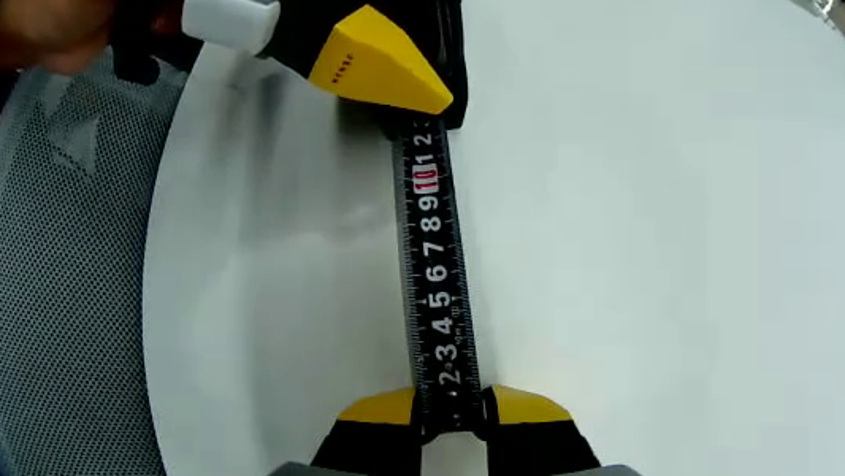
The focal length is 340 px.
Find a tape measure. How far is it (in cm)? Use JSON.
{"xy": [438, 307], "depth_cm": 11.6}
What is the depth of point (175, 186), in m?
0.16
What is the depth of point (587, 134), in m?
0.15
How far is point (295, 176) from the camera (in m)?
0.15
